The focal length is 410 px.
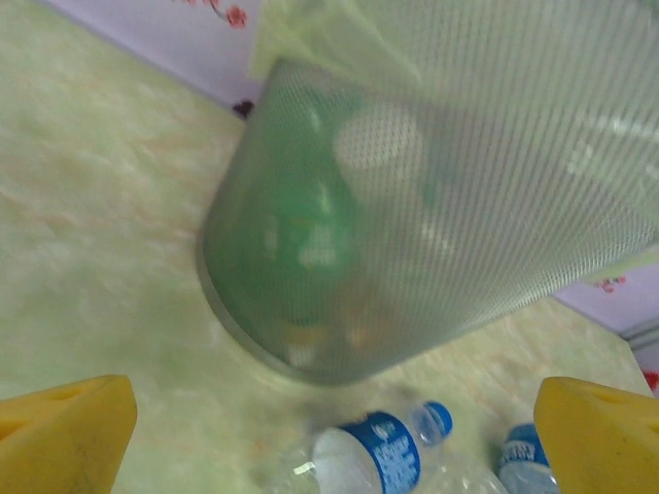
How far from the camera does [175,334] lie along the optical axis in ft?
0.90

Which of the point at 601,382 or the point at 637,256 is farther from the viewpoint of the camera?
the point at 601,382

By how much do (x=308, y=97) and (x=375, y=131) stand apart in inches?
1.62

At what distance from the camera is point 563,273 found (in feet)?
0.62

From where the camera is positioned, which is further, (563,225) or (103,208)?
(103,208)

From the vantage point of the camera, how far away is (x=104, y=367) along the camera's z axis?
237mm

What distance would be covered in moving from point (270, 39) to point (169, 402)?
21.6 cm

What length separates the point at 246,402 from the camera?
273 mm

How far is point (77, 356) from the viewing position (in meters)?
0.23

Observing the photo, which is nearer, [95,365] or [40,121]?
[95,365]

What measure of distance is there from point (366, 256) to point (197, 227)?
7.18 inches

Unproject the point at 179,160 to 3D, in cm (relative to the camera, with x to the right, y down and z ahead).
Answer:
(-13.6, -7.9, 36.7)

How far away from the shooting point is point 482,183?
15.6 cm

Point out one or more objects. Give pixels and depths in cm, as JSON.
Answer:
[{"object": "blue-capped bottle", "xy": [376, 458], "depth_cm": 23.6}, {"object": "bin", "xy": [432, 206], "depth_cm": 17.3}]

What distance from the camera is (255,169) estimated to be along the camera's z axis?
0.23 meters

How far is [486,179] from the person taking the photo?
15.5cm

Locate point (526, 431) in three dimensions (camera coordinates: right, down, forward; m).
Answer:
(0.175, 0.164, 0.356)
